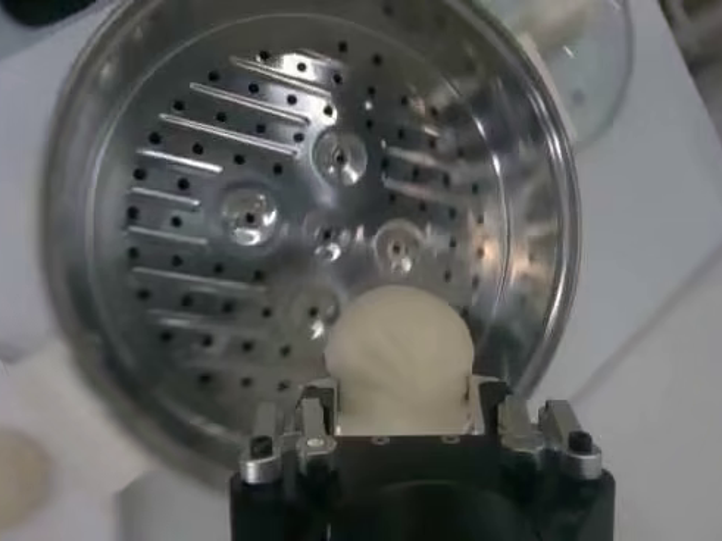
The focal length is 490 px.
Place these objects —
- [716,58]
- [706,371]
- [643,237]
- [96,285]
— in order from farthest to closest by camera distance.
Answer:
[716,58] > [643,237] > [706,371] > [96,285]

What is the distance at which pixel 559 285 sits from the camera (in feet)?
1.017

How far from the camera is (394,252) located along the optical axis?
1.108ft

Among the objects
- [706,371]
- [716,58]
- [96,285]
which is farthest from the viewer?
[716,58]

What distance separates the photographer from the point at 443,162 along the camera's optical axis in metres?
0.345

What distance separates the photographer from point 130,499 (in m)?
0.418

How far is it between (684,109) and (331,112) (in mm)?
559

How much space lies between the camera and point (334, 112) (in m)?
0.329

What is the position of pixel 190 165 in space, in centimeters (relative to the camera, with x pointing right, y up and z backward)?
(-10.4, 6.4, -30.2)

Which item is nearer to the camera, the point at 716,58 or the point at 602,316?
the point at 602,316

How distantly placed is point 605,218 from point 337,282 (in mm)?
417

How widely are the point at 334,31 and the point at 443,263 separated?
173mm

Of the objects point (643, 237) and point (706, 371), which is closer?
point (706, 371)

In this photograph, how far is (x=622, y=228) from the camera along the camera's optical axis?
597 millimetres

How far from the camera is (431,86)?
338 millimetres

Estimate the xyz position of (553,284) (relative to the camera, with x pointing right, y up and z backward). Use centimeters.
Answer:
(12.7, -0.9, -31.3)

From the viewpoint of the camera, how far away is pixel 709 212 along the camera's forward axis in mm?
647

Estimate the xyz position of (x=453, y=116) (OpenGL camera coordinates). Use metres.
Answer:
(0.065, 0.108, -0.341)

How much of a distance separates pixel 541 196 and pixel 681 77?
0.489 metres

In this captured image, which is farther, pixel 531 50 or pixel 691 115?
pixel 691 115

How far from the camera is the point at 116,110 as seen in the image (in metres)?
0.272

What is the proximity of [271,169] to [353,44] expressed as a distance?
10.3 centimetres
